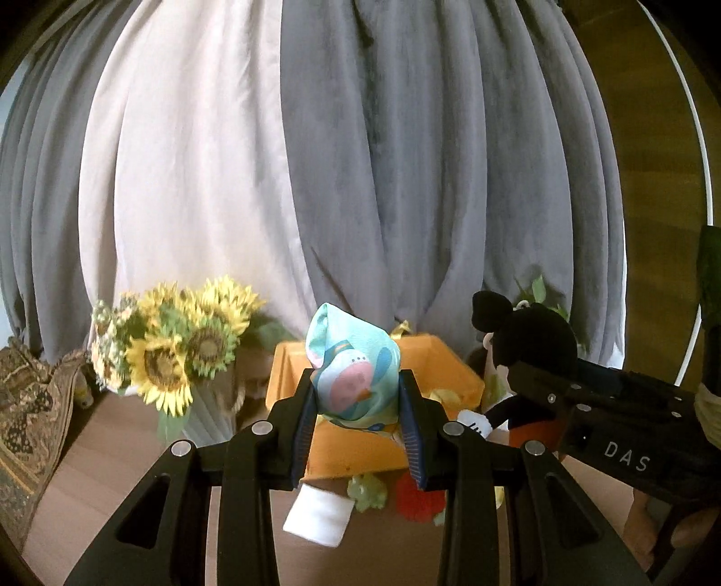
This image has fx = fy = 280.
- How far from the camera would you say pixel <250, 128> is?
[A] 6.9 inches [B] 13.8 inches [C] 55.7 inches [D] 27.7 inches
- [B] 13.8 inches
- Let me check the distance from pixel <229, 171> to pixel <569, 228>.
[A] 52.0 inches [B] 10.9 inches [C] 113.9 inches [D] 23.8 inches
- [D] 23.8 inches
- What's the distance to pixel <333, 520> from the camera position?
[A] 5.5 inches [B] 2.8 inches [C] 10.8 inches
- [C] 10.8 inches
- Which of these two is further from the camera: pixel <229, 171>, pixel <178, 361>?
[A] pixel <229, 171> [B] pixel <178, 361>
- [A] pixel <229, 171>
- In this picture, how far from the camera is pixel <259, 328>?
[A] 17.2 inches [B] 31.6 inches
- [A] 17.2 inches
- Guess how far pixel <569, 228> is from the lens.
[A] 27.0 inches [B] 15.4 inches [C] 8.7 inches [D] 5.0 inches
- [B] 15.4 inches
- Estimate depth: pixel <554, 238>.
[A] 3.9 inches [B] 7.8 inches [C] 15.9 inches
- [C] 15.9 inches
